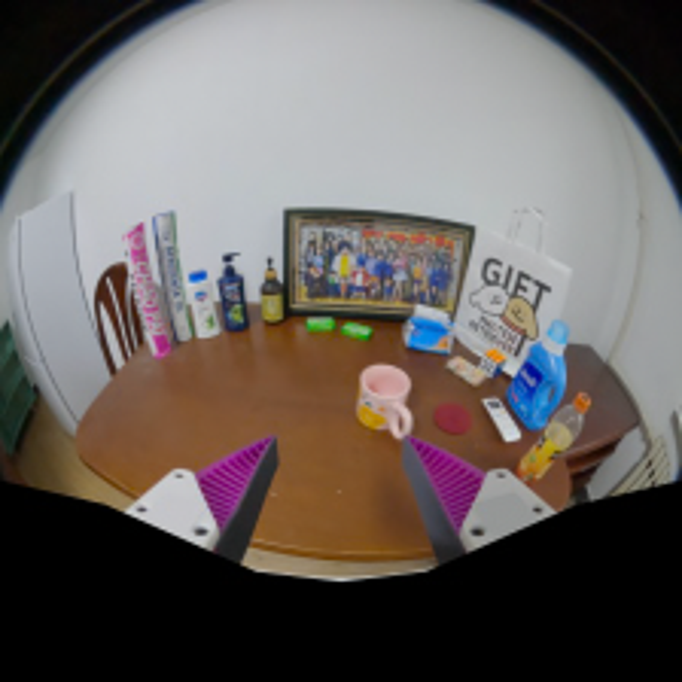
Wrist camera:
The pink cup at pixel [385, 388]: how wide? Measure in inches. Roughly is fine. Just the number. 3
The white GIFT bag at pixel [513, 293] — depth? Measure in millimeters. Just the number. 587
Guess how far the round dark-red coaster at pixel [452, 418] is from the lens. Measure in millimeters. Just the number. 528
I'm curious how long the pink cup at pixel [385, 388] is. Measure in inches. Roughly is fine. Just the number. 5
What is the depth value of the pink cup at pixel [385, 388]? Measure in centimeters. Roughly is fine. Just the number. 55
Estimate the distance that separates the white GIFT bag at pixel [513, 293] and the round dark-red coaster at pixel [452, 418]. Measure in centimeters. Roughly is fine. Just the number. 36
